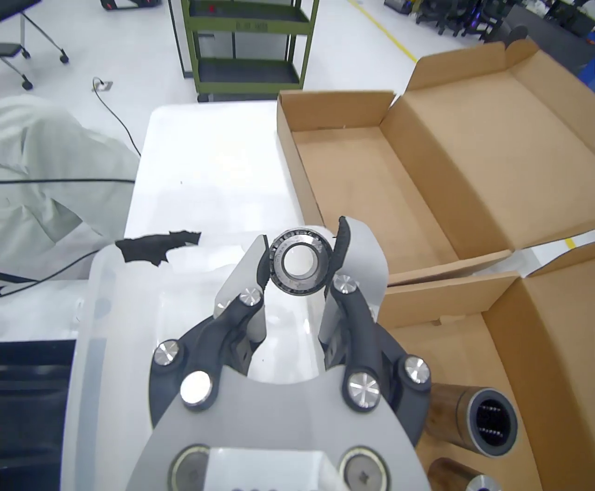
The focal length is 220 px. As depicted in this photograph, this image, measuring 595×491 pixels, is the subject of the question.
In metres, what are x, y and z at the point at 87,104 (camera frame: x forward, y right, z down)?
(1.216, -1.182, -0.767)

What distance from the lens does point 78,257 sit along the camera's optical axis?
0.81 metres

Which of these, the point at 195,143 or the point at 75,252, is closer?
the point at 195,143

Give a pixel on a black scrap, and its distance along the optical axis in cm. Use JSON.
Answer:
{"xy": [159, 247], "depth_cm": 17.9}

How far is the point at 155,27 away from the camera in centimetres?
177.4

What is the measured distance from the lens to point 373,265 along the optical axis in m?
0.09

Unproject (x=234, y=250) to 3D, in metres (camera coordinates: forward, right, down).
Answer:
(0.197, -0.049, 0.014)

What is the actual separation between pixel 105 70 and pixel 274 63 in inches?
45.01

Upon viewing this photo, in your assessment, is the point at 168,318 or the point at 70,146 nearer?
the point at 168,318

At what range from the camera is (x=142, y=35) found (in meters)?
1.69

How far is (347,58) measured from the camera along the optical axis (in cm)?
171.1

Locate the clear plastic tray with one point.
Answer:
(139, 302)

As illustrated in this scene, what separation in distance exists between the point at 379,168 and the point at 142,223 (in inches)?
14.20

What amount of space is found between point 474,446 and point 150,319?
0.999 feet

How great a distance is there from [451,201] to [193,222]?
352 mm

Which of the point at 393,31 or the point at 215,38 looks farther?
the point at 393,31

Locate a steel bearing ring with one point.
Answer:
(299, 263)

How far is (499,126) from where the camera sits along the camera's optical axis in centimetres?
29.7

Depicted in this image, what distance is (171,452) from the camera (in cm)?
4.6

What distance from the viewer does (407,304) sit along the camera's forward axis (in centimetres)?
20.9

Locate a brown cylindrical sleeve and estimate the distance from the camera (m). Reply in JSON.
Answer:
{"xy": [484, 421], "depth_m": 0.160}
